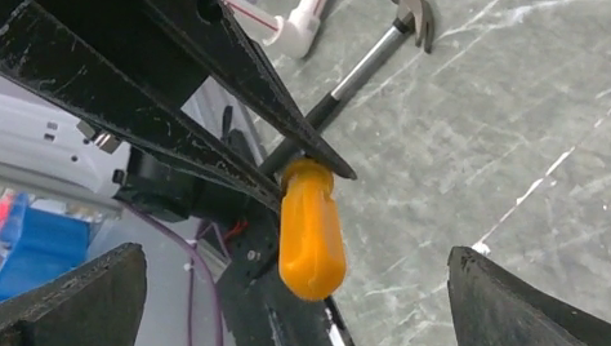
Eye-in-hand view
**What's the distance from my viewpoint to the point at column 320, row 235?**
0.149 m.

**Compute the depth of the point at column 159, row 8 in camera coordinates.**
0.168 m.

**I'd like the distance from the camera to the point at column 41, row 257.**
0.945 m.

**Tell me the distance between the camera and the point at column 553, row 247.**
0.336 m.

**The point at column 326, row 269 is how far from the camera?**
0.141 m.

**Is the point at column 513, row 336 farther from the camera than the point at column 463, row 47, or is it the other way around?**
The point at column 463, row 47.

